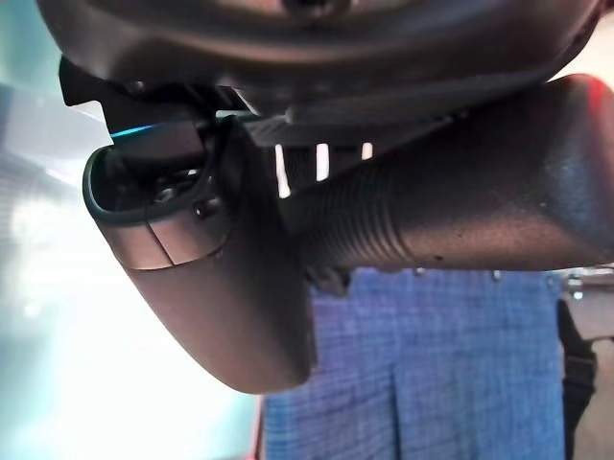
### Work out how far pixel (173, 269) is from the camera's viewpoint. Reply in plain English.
From the viewpoint of this photo, pixel (173, 269) is 6.8 centimetres away.

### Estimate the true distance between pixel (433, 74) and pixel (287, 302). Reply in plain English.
The segment joining pixel (433, 74) and pixel (287, 302) has a length of 6.7 centimetres.

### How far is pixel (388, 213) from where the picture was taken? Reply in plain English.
The distance between the lens and pixel (388, 213) is 7.0 centimetres.

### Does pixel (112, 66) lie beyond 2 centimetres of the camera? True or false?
true

